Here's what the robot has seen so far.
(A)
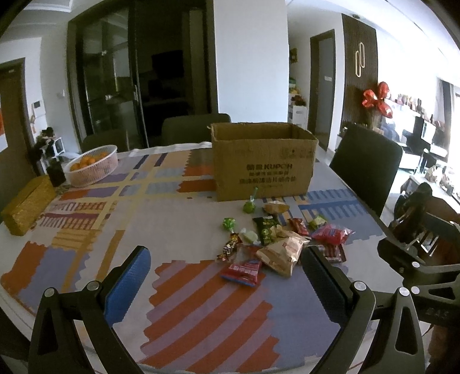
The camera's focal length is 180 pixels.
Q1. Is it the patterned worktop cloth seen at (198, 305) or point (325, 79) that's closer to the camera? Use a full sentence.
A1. Of the patterned worktop cloth seen at (198, 305) and point (325, 79), the lower depth value goes to the patterned worktop cloth seen at (198, 305).

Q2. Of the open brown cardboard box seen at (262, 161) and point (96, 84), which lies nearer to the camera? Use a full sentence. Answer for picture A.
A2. Of the open brown cardboard box seen at (262, 161) and point (96, 84), the camera is closer to the open brown cardboard box seen at (262, 161).

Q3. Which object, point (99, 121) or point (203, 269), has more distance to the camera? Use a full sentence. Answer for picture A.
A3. In terms of distance to the camera, between point (99, 121) and point (203, 269) the larger belongs to point (99, 121).

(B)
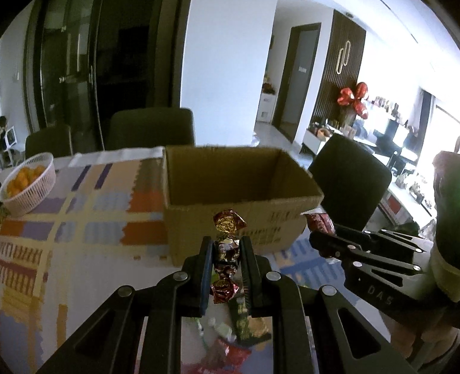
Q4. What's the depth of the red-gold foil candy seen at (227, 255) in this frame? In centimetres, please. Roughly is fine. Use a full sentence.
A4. The camera is separated from the red-gold foil candy seen at (227, 255) by 11 cm.

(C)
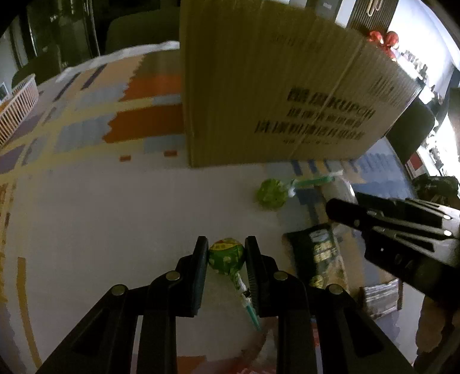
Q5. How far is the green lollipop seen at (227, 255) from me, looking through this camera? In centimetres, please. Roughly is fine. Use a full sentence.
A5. In this image, the depth of the green lollipop seen at (227, 255) is roughly 10 cm.

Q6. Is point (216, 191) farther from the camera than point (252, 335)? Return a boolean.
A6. true

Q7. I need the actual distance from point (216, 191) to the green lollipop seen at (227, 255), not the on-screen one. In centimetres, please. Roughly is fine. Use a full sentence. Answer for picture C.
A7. The distance of point (216, 191) from the green lollipop seen at (227, 255) is about 7 cm.

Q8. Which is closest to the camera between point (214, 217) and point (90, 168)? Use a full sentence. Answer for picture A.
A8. Of the two, point (214, 217) and point (90, 168), the one nearest the camera is point (214, 217).

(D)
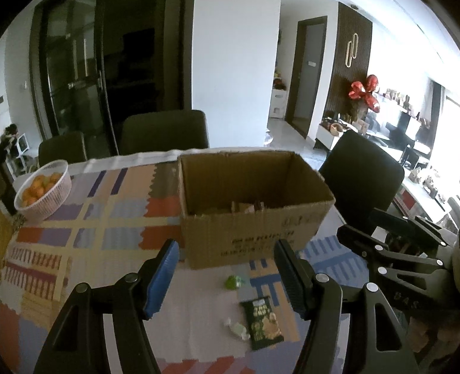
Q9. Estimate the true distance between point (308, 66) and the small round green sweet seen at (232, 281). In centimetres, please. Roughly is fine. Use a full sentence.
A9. The actual distance between point (308, 66) and the small round green sweet seen at (232, 281) is close to 313 cm.

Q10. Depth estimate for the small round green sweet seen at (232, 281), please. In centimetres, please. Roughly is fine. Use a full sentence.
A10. The range from the camera to the small round green sweet seen at (232, 281) is 26 cm.

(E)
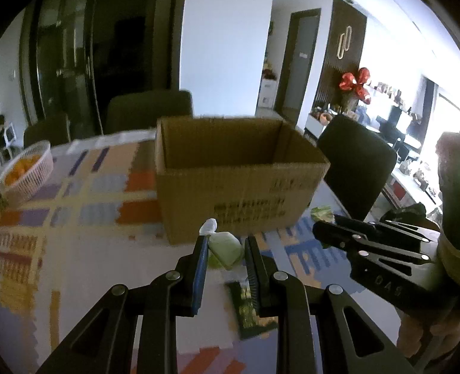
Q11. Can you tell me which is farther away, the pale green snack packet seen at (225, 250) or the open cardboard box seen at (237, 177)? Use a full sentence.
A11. Comparing how far the pale green snack packet seen at (225, 250) and the open cardboard box seen at (237, 177) are from the camera, the farther is the open cardboard box.

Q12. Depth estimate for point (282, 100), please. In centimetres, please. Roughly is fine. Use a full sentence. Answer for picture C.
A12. Point (282, 100) lies at roughly 11 cm from the camera.

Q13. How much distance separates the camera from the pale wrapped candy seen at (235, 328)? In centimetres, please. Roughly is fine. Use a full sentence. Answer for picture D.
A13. In camera coordinates, the pale wrapped candy seen at (235, 328) has a depth of 21 cm.

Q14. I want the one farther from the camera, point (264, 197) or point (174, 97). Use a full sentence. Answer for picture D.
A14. In terms of distance to the camera, between point (264, 197) and point (174, 97) the larger belongs to point (174, 97).

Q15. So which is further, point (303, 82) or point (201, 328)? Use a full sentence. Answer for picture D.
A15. Checking point (303, 82) against point (201, 328), the farther from the camera turns out to be point (303, 82).

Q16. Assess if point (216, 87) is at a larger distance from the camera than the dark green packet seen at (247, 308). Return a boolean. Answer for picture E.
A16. true

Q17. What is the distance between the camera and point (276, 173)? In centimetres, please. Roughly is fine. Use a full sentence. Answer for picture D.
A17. The distance from the camera to point (276, 173) is 36 cm.

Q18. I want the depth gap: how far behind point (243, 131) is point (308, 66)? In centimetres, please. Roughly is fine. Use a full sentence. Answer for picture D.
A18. Point (308, 66) sits deeper in the scene than point (243, 131), by 51 cm.

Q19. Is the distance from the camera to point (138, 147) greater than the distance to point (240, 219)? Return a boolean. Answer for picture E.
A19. true

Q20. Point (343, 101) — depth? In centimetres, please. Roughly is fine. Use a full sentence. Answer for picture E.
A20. In camera coordinates, point (343, 101) has a depth of 195 cm.

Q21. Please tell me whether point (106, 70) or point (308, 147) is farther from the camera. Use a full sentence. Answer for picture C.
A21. Of point (106, 70) and point (308, 147), the one farther from the camera is point (106, 70).

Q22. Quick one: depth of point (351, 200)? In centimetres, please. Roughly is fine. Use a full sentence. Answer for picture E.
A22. Point (351, 200) has a depth from the camera of 62 cm.

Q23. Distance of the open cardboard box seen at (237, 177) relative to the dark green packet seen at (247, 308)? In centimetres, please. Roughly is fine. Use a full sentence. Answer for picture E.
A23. distance from the dark green packet seen at (247, 308) to the open cardboard box seen at (237, 177) is roughly 16 cm

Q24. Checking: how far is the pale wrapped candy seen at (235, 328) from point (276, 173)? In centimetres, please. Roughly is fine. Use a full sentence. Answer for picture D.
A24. The distance from the pale wrapped candy seen at (235, 328) to point (276, 173) is 29 cm.

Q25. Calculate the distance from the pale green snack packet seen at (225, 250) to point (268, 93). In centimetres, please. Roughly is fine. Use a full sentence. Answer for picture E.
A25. Between the pale green snack packet seen at (225, 250) and point (268, 93), the distance is 356 cm.

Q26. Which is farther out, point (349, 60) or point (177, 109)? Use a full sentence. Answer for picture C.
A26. Of point (349, 60) and point (177, 109), the more distant from the viewpoint is point (177, 109).

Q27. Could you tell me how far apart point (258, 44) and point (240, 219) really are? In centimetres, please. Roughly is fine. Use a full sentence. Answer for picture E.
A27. The segment joining point (258, 44) and point (240, 219) has a length of 170 cm.

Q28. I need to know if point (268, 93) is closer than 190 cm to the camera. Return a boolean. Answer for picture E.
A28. false

